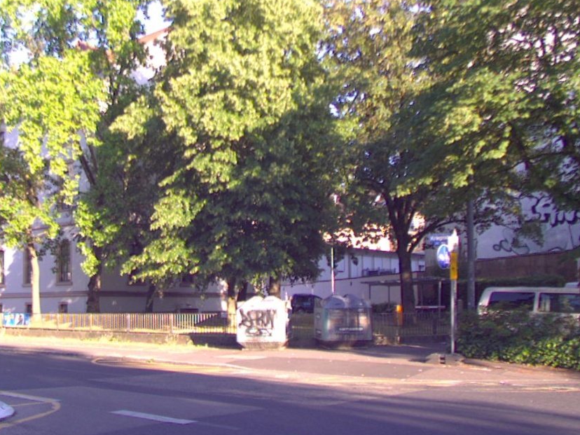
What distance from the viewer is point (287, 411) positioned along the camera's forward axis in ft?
34.5

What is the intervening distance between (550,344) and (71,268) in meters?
31.9

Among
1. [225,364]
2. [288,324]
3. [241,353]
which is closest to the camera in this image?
[225,364]

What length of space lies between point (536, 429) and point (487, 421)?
668mm

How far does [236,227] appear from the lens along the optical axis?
24.2 m

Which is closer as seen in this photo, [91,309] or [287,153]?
[287,153]

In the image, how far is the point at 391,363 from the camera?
62.9 ft

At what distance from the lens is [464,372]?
54.8 ft

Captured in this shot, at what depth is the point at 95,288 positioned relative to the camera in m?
32.3

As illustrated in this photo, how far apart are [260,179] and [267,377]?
7981 millimetres

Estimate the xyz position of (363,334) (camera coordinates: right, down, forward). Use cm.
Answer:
(215, 343, 2135)

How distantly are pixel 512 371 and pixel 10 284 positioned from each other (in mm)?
34170

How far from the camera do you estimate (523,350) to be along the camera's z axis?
57.0 feet

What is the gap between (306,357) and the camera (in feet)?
70.4

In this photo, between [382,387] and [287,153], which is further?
[287,153]

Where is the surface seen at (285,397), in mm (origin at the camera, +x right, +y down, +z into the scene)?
(-90, 3191, 12687)

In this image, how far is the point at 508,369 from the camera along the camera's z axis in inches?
684

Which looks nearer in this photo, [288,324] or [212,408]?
[212,408]

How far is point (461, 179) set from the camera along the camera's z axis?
1935 cm

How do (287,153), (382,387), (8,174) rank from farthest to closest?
(8,174) → (287,153) → (382,387)

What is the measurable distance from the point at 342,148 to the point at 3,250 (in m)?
20.4

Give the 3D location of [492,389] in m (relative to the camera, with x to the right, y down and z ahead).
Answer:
(4.12, 3.45, 14.91)

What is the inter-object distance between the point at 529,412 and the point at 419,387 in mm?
4458
